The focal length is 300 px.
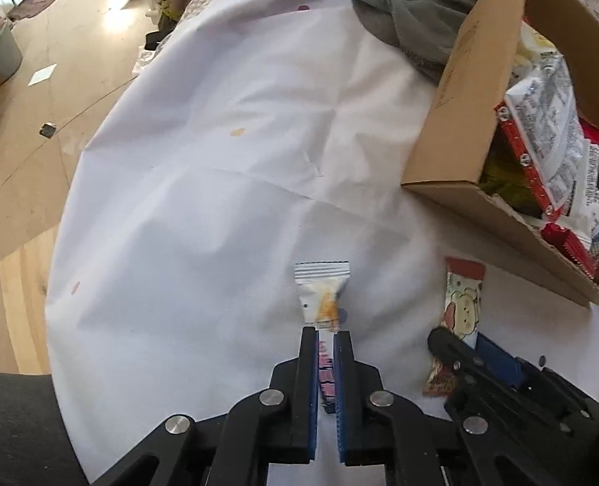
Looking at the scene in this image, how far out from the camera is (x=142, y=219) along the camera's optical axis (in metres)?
0.16

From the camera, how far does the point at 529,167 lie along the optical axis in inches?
4.59

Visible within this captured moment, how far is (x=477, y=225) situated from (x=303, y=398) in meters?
0.18

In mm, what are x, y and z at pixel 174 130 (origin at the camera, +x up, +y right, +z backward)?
(79, -88, -190)

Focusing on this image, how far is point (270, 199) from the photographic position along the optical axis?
0.571 feet

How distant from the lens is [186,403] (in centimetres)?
13.9

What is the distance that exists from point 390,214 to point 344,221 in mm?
32

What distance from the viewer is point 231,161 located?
0.18 metres

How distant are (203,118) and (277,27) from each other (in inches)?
4.10

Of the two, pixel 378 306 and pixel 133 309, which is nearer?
pixel 133 309

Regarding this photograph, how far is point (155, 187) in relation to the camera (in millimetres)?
171

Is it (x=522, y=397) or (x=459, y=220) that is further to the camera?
(x=459, y=220)

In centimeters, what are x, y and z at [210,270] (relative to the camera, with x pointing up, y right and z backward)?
(-1.5, -4.9, -16.2)

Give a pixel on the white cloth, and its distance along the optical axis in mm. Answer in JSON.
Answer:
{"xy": [234, 183], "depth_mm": 173}

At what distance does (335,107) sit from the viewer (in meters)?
0.20

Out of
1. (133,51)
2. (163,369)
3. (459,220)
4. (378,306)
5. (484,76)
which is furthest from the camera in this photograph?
(133,51)

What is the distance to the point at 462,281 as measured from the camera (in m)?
0.18

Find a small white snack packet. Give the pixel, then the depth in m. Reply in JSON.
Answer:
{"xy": [323, 297], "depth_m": 0.161}

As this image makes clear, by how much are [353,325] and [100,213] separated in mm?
176

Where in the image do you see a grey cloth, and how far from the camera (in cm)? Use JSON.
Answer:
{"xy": [416, 16], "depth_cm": 19.9}

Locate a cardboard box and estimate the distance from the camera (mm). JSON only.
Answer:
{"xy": [450, 109], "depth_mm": 153}
